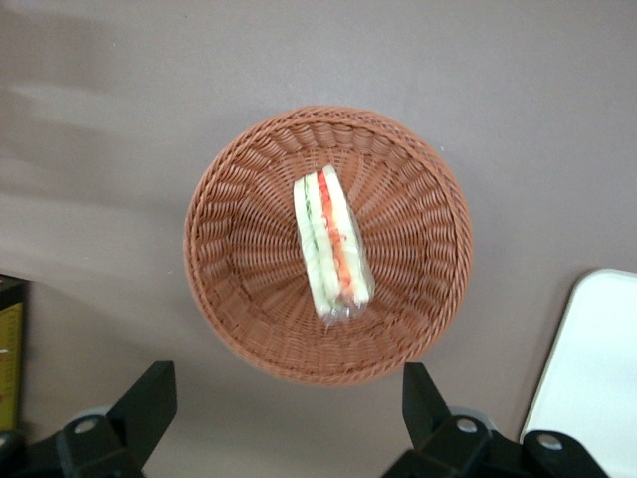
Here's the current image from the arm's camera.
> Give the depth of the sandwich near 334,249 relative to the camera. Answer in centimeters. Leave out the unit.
34.2
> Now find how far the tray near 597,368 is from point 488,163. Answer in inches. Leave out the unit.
11.3
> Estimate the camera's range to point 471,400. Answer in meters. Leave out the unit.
0.483
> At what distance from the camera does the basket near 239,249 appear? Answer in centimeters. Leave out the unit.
44.0
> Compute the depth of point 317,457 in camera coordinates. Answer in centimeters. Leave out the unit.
51.0
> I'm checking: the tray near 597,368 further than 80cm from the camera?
no
